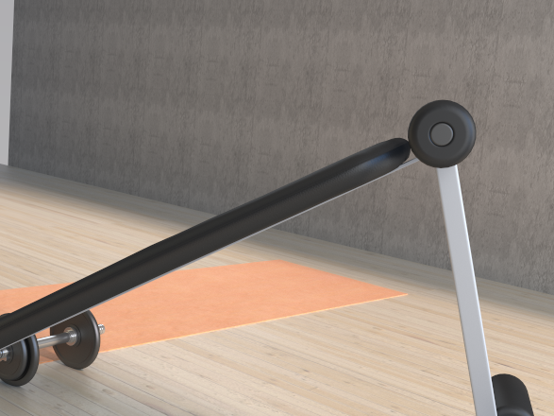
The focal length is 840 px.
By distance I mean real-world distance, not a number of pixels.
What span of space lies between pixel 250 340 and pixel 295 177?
2237 millimetres

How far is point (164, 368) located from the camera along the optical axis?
2.21m

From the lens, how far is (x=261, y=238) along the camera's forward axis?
4434 mm

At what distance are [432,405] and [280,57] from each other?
2975mm

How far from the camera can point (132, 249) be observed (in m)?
3.80

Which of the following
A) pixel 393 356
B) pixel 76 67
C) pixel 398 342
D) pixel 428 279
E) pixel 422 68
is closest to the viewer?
pixel 393 356

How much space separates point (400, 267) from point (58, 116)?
3269 mm

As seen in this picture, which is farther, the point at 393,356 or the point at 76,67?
the point at 76,67

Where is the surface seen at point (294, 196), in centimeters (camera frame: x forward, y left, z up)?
(110, -2, 2)

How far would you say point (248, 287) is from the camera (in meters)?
3.24

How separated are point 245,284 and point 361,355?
907mm

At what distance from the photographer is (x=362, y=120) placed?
4.37 meters

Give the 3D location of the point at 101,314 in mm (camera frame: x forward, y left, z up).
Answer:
(2669, 560, -339)

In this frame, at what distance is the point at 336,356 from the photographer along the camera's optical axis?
246cm

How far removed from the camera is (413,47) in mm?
4154

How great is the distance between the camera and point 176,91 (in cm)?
535

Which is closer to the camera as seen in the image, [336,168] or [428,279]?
[336,168]

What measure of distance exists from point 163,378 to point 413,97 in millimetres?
2452

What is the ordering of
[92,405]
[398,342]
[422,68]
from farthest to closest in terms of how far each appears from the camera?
[422,68] → [398,342] → [92,405]

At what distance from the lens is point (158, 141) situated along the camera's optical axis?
549 centimetres

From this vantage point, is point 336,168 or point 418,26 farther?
point 418,26

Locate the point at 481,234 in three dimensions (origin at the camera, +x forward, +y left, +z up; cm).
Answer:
(392, -96, -13)

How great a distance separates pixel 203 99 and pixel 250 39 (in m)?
0.51
